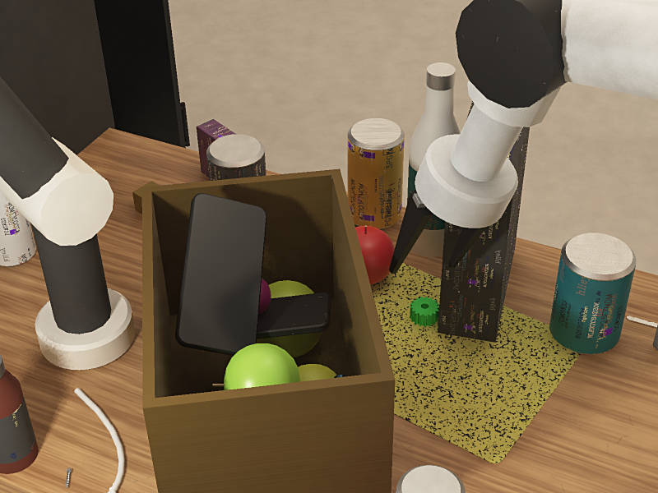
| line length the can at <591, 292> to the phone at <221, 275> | 36.6 centimeters. |
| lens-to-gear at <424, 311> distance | 113.1 centimeters. |
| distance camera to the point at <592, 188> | 284.4 centimeters. |
